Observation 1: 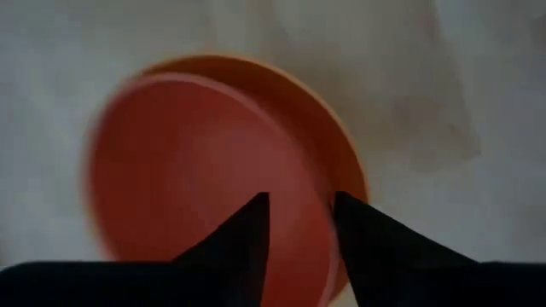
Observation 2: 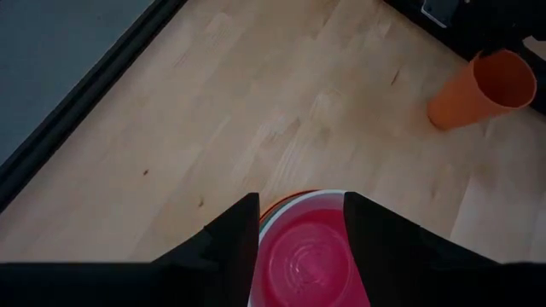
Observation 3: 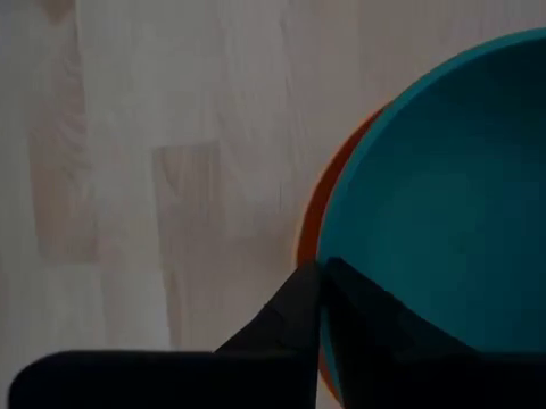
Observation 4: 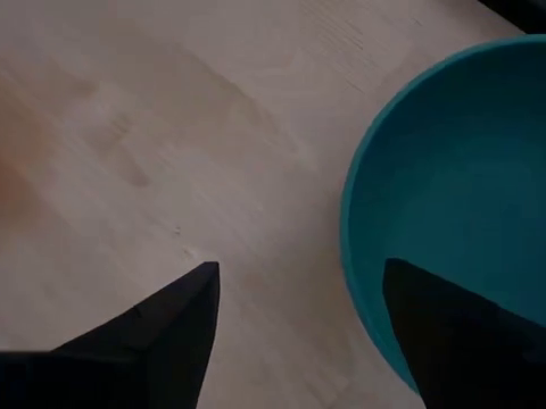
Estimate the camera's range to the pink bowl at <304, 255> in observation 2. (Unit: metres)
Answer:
0.276
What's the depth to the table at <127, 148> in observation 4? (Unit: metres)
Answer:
0.227
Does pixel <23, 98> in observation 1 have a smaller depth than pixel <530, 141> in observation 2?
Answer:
Yes.
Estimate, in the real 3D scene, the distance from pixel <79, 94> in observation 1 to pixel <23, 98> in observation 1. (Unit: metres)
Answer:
0.056
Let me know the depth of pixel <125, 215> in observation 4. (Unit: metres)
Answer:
0.223
